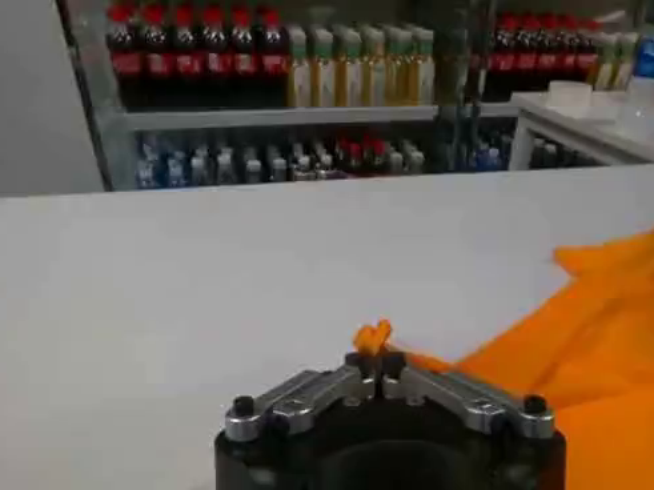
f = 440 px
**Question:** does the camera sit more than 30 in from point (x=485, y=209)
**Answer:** no

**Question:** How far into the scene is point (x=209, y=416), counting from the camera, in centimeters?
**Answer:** 25.4 cm

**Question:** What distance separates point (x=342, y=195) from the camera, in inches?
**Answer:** 21.1 in

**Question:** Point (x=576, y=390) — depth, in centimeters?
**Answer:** 25.9 cm

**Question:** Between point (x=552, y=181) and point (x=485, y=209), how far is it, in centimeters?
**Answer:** 15.2 cm

